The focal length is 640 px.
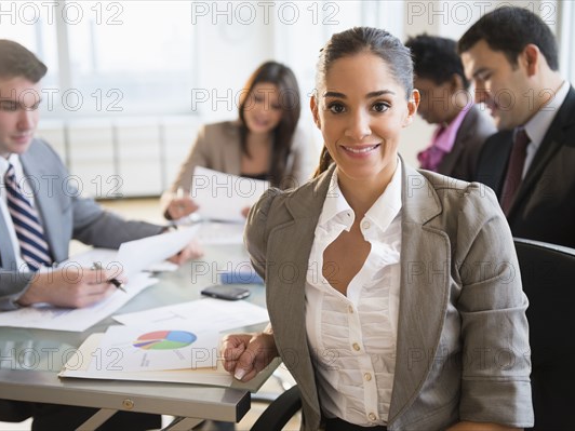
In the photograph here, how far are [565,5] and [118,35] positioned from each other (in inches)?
196

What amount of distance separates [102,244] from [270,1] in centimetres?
475

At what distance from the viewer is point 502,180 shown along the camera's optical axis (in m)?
2.10

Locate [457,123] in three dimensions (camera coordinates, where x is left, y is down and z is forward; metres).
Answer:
(-0.67, -0.36, 2.52)

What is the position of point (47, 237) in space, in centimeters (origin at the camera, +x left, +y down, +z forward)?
(79, 7, 212)

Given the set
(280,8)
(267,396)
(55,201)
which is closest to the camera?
(55,201)

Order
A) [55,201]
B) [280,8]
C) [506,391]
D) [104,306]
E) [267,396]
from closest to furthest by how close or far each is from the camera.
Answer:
[506,391], [104,306], [55,201], [267,396], [280,8]

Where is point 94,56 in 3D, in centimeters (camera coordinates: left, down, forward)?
(200, -165, 672)

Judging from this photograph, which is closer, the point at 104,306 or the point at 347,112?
the point at 347,112

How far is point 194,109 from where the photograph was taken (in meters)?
7.09

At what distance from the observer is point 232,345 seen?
1372mm

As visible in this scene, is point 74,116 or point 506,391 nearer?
point 506,391

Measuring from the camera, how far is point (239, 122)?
3.13 meters

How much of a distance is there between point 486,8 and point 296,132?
1110mm

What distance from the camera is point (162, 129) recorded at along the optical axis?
22.1 feet

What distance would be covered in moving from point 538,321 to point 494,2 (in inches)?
86.7

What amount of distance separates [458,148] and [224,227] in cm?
96

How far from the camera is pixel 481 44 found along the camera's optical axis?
2059 mm

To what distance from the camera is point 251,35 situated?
6721 mm

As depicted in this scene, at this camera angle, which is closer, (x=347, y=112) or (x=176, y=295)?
(x=347, y=112)

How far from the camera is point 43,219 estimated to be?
2.11m

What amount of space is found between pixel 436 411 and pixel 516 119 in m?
1.14

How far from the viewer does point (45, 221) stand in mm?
2116
